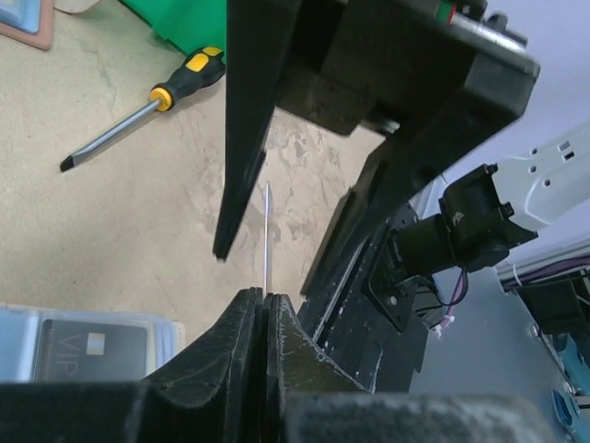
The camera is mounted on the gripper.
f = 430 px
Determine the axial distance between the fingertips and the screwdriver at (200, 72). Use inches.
10 in or so.
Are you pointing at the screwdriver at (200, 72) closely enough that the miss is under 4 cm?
Nope.
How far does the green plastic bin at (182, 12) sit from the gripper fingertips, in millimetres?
287 mm from the fingertips.
